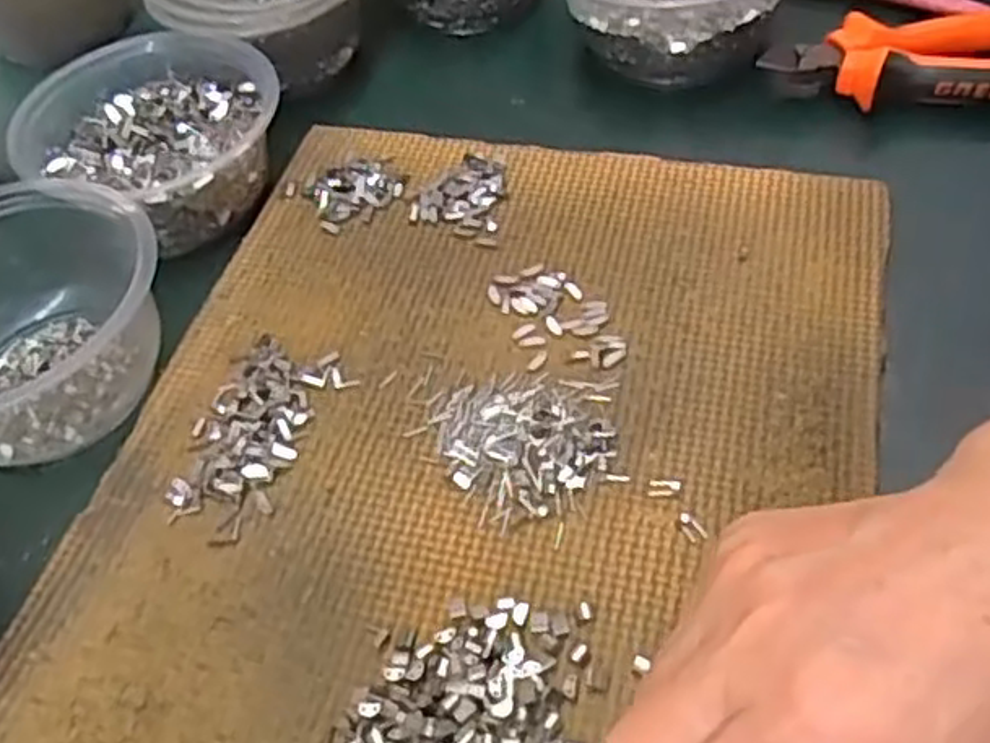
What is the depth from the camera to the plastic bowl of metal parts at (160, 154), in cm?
46.1
